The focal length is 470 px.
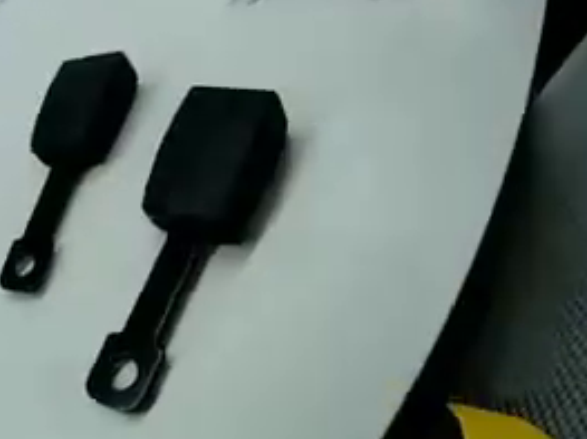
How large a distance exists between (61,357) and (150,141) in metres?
0.120

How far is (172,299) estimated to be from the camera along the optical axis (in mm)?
183

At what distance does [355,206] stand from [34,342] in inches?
6.00

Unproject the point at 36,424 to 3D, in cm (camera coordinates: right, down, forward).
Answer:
(-10.0, 8.8, 16.1)

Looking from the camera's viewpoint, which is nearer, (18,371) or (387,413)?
(387,413)

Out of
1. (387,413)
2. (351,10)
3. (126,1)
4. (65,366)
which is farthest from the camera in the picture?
(126,1)

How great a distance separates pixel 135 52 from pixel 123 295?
0.173m

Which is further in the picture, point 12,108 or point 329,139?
point 12,108

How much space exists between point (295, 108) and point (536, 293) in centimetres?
14.4

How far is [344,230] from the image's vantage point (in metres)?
0.194

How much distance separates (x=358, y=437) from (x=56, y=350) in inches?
5.03

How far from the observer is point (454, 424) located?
0.309ft

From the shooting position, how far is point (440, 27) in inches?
9.95

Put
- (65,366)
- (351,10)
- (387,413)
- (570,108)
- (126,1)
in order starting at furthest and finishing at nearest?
(126,1) → (351,10) → (570,108) → (65,366) → (387,413)

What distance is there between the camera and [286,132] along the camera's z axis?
0.226m

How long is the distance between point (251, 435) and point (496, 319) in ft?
0.324

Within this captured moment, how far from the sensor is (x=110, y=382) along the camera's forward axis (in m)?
0.166

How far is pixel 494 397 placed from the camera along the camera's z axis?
0.493ft

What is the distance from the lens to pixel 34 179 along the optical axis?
0.235 meters

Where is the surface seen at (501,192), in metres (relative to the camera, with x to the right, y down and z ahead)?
(0.091, -0.010, 0.193)

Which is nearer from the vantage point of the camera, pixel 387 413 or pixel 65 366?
pixel 387 413

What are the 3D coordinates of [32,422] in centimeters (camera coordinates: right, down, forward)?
(-10.3, 8.8, 16.2)

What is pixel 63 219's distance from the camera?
21.7cm
